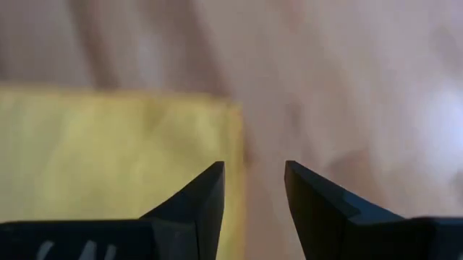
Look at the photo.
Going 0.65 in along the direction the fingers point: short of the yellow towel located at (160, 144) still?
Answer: Yep
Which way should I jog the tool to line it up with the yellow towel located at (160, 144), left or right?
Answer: Left
